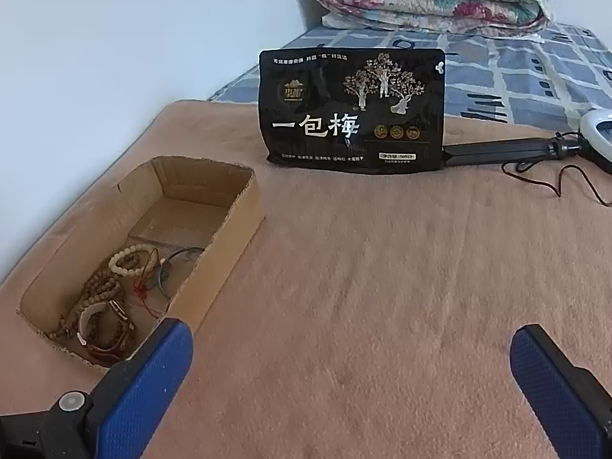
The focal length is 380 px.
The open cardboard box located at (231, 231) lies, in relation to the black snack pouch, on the left side of it in the image.
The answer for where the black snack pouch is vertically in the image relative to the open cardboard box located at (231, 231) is up.
